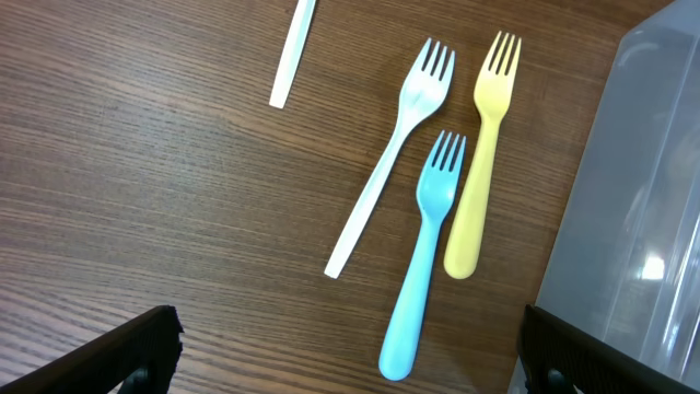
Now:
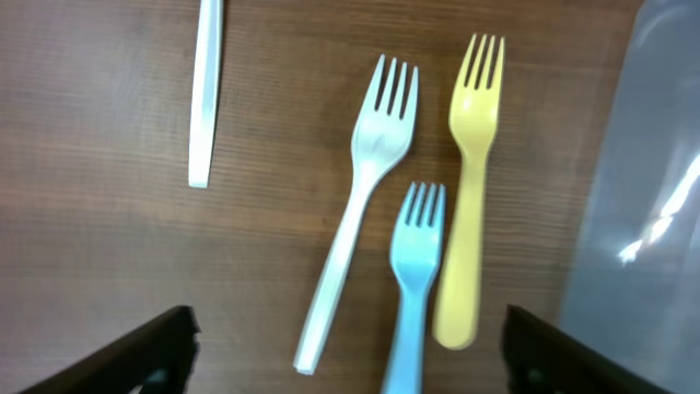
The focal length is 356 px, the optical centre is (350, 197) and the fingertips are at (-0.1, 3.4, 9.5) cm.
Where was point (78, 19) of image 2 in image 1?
out of view
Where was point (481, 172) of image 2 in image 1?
[495, 135]
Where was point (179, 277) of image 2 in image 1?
[245, 174]
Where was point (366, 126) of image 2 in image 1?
[412, 84]
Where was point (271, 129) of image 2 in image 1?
[340, 75]
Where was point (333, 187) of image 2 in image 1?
[378, 129]
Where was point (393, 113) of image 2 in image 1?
[434, 75]
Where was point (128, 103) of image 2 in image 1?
[238, 35]
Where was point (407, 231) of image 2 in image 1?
[432, 172]
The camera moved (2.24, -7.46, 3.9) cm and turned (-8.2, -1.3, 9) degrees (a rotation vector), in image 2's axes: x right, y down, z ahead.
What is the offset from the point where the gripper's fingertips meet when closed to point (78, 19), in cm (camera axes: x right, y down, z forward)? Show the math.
Match in image 1: out of view, so can't triangulate
Estimated depth ≈ 16.0 cm
Right of the camera ≈ -12.4 cm
Down from the camera ≈ -8.1 cm
Offset = (right, down, depth) - fingertips = (-12.4, -8.1, 16.0) - (-0.1, 3.4, 9.5) = (-12.3, -11.5, 6.5) cm
Would closing now pinch that exact spot? no
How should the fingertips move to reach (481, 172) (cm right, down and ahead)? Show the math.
Match in image 1: (495, 135)
Lens distortion: small
With the camera's turn undone = (495, 135) rotated by (8.2, 1.3, -9) degrees = (494, 56)
Shift in y = 56 - 172 = -116 px
Pixels from centre = 56 - 197 = -141 px
Depth = (focal length * move down - pixels from centre * move ahead) / shift = (356 * (-7.46) - (-141) * 3.9) / (-116) = (-2655.76 - (-549.9)) / (-116) = -2105.86 / (-116) = 18.2 cm
Right of the camera = (x - centre x) * depth / focal length = (481 - 350) * 18.2 / 356 = 6.7 cm
Down from the camera = (y - centre y) * depth / focal length = (172 - 197) * 18.2 / 356 = -1.3 cm
Offset = (right, down, depth) - fingertips = (6.7, -1.3, 18.2) - (-0.1, 3.4, 9.5) = (6.8, -4.7, 8.7) cm
Would closing now pinch that exact spot? no
